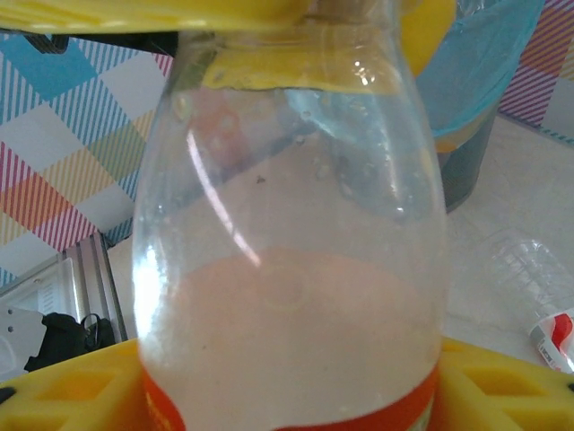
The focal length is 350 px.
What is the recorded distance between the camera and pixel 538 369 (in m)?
0.069

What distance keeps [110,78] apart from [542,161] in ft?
2.201

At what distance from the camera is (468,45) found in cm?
29.5

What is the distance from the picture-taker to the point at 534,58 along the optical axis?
0.525 m

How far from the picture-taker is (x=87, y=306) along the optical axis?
581 millimetres

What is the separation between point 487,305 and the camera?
413mm

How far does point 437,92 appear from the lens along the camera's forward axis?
325 millimetres

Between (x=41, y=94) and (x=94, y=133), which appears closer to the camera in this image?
(x=41, y=94)

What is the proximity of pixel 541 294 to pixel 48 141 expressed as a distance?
0.723 meters

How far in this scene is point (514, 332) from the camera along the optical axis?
38.7cm

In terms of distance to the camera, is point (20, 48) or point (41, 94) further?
point (41, 94)

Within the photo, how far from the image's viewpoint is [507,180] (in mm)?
515

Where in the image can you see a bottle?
[287, 269]

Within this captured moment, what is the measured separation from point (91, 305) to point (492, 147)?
2.312 ft

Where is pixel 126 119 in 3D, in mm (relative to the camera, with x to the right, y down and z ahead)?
(-266, -165, 599)

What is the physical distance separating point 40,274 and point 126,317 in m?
0.249

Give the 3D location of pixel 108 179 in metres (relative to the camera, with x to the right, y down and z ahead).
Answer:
(-0.322, -0.069, 0.645)
